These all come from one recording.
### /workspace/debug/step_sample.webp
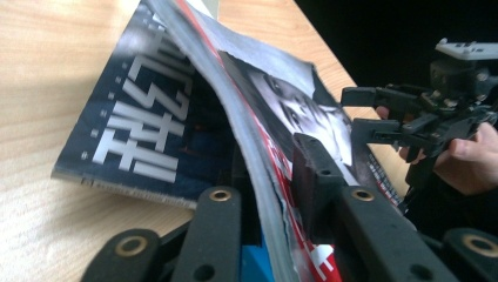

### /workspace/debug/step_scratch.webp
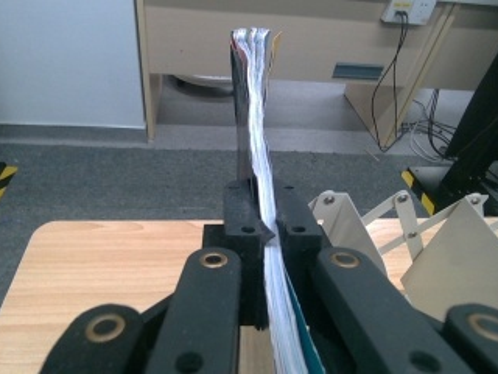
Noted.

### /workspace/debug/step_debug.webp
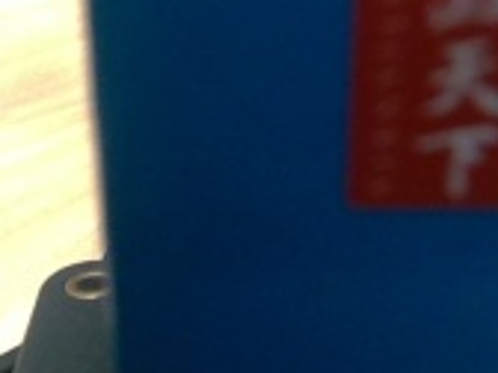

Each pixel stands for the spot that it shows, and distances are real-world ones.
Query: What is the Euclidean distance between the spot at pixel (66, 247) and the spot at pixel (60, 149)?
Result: 6.3 centimetres
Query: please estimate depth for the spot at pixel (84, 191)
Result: 31.9 centimetres
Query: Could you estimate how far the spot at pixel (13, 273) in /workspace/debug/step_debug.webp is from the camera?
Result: 27.2 centimetres
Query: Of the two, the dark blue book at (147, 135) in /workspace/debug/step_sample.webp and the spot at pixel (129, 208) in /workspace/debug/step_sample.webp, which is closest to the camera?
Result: the dark blue book at (147, 135) in /workspace/debug/step_sample.webp
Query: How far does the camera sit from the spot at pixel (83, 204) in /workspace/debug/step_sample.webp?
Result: 15.6 centimetres
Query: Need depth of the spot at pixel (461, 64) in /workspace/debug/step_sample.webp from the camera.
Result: 24.1 centimetres
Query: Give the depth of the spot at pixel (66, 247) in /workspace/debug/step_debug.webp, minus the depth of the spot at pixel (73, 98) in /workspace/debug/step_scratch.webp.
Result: -110.8 centimetres
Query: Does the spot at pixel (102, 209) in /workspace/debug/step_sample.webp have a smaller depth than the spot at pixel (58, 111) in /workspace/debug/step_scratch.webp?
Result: yes
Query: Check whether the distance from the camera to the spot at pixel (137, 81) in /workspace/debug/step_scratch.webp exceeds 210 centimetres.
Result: no
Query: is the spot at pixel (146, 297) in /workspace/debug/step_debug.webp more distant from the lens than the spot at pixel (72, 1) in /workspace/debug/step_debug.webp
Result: no
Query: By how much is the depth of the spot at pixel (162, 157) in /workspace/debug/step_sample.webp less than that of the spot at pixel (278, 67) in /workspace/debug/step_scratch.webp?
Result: 129.9 centimetres
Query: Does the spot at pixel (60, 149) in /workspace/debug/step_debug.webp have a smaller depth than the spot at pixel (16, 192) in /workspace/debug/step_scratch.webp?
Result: yes
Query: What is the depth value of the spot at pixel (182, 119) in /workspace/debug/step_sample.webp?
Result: 16.3 centimetres
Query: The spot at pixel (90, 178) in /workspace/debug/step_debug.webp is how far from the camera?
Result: 32.5 centimetres
